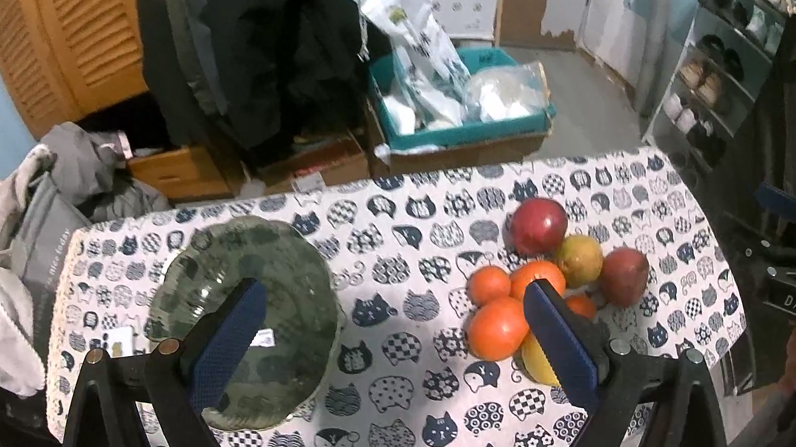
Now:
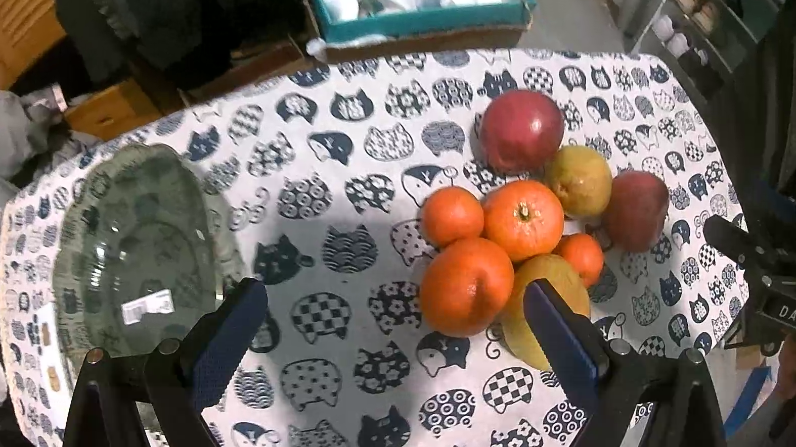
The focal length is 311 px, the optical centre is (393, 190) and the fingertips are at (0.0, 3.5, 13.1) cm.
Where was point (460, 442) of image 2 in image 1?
[492, 440]
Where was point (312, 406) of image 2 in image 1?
[391, 409]
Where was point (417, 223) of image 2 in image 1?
[465, 290]
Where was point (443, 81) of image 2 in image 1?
[484, 190]
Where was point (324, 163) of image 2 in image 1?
[404, 247]
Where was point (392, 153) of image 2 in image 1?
[449, 242]
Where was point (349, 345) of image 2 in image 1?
[420, 367]
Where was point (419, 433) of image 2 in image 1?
[463, 433]
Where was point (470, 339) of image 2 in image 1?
[500, 367]
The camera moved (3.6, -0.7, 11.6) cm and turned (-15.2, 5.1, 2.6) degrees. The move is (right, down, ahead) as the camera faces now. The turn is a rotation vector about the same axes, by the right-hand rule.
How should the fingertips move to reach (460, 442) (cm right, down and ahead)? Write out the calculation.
Same point in image 1: (492, 440)
Lens distortion: too large to triangulate
Estimated depth: about 16.3 cm
Right of the camera: about 4.8 cm
Down from the camera: about 17.9 cm
Offset = (right, down, depth) - fingertips = (4.8, 17.9, 16.3) - (0.0, 3.5, 13.1) = (4.8, 14.4, 3.2) cm
Would closing now pinch that exact spot? no
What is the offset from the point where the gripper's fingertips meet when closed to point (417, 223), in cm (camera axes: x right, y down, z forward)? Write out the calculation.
Same point in image 1: (465, 290)
Lens distortion: too large to triangulate
Estimated depth: about 24.2 cm
Right of the camera = (x - centre x) * depth / focal length = (417 - 393) * 24.2 / 311 = 1.9 cm
Down from the camera = (y - centre y) * depth / focal length = (223 - 190) * 24.2 / 311 = 2.6 cm
Offset = (right, down, depth) - fingertips = (1.9, 2.6, 24.2) - (0.0, 3.5, 13.1) = (1.9, -0.9, 11.1) cm
Would closing now pinch that exact spot? no
